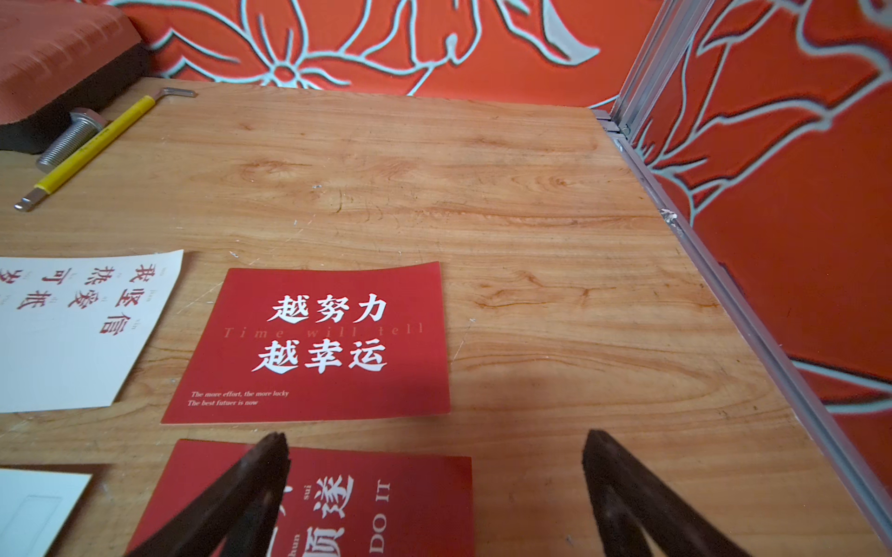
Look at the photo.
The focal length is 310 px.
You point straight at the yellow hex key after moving 11.7 inches left and 1.8 inches up.
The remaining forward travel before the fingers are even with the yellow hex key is 7.7 inches.
